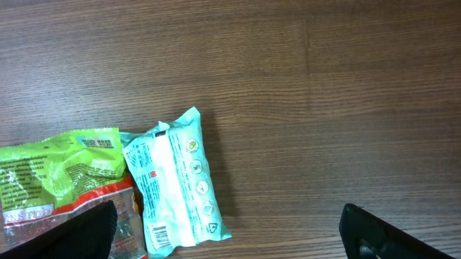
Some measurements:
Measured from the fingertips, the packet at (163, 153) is 12.6 cm away.
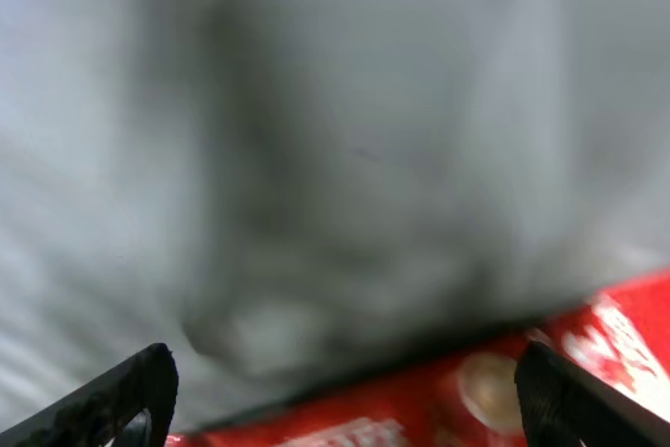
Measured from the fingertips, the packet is 6.5 cm away.
